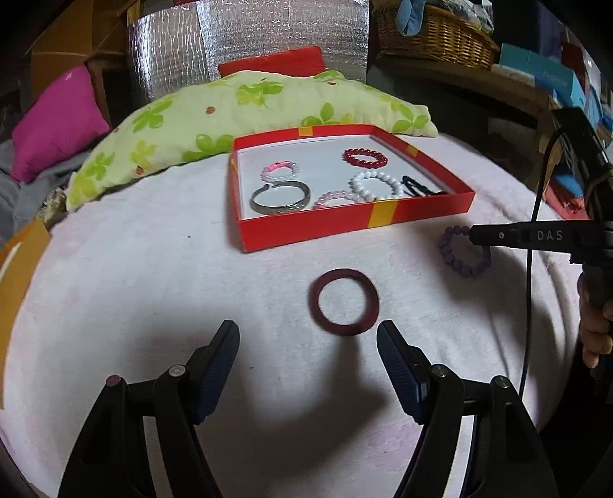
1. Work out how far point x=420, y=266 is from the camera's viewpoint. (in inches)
It's 7.1 in away.
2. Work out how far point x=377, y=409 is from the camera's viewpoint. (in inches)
About 4.4 in from the camera.
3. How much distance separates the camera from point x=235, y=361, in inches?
It's about 5.2 in away.
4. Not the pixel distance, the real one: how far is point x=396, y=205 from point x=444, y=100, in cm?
They're about 108.5 cm apart.
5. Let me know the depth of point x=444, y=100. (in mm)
Around 770 mm.
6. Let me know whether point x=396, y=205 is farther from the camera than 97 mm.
yep
